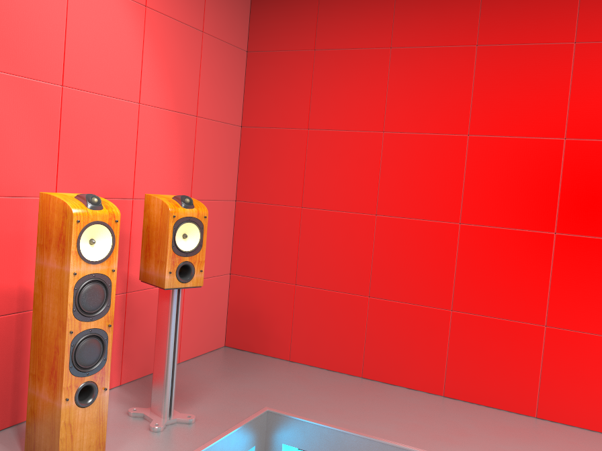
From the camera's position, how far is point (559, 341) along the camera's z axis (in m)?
3.16

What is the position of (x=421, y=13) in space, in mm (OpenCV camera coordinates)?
(699, -1232, 3428)

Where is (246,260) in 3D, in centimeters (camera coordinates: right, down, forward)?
(-36, 24, 400)

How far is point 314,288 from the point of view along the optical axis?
378 cm

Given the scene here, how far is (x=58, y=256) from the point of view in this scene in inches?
86.1

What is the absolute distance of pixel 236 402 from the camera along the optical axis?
3099mm

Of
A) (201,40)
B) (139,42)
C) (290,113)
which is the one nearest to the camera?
(139,42)

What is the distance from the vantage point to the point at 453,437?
2.88 m

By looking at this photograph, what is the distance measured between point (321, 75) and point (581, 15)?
1.49 metres

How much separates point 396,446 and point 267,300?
1.46 metres

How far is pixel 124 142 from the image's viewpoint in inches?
119

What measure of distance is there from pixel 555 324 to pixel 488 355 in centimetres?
40

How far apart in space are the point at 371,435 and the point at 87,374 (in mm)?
1331

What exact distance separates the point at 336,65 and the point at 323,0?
0.42 metres

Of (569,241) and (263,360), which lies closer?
(569,241)

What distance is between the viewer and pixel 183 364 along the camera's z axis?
3.63 metres

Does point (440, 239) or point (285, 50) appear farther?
point (285, 50)

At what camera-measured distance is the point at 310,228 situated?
12.4ft

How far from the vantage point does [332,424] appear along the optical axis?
2.91 m

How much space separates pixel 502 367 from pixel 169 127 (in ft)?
7.46

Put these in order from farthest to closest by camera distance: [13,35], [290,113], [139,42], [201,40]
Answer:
[290,113] > [201,40] > [139,42] > [13,35]

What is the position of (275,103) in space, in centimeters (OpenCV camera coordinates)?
(-16, -80, 387)

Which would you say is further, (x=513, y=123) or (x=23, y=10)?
(x=513, y=123)
